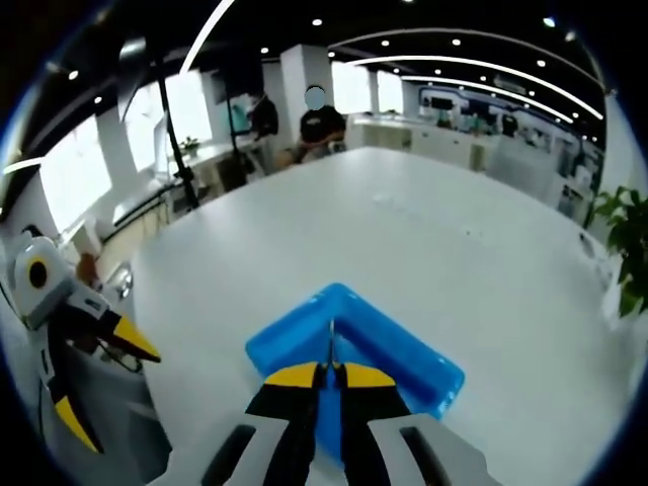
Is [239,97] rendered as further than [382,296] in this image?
Yes

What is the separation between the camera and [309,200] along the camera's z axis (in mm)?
532

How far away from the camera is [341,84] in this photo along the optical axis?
12.209 ft

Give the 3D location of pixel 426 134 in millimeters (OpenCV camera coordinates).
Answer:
(1173, -1488, 2018)

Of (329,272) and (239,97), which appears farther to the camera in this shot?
(239,97)

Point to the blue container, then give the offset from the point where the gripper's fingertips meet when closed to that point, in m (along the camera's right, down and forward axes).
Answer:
(400, 349), offset (0.068, 0.027, 0.065)

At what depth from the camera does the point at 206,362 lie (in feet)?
0.709

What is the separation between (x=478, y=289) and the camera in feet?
0.878

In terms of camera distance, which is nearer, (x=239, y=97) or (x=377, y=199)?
(x=377, y=199)

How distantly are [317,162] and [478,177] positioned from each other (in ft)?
2.240

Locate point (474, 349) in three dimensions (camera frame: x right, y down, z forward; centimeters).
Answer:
(17.8, 10.8, 19.8)

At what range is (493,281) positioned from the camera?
0.894 ft

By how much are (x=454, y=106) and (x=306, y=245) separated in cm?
561.6

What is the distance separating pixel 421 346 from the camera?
0.542 feet

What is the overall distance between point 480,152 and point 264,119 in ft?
8.511

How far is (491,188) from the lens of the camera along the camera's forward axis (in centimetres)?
57.9

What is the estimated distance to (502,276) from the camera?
277 mm

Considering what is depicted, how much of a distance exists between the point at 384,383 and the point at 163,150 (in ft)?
2.602
